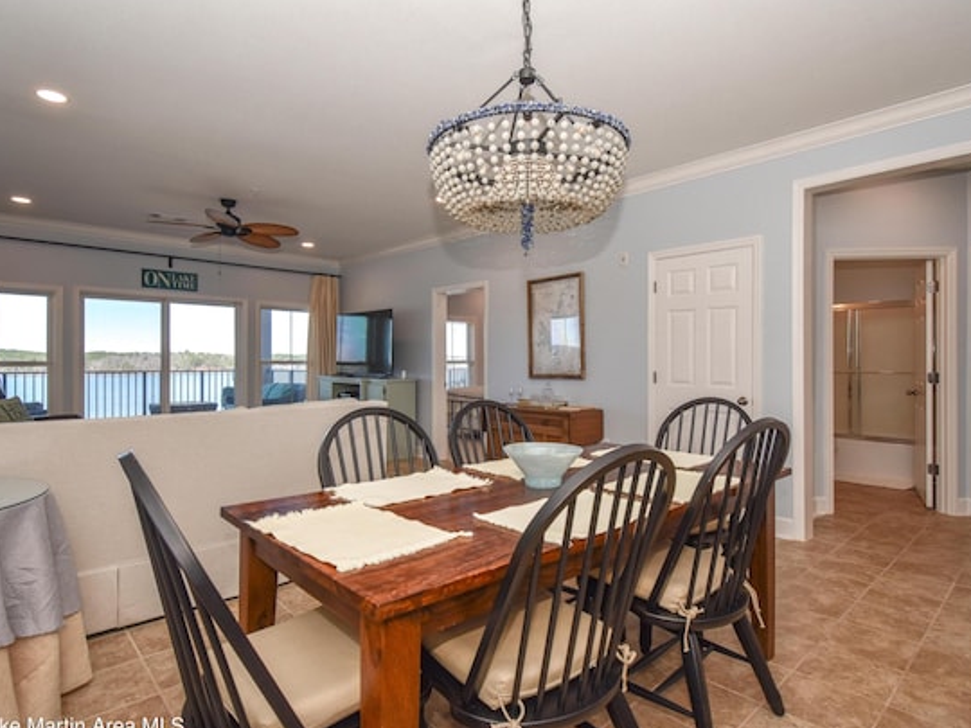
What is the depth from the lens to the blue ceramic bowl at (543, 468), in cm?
181.4
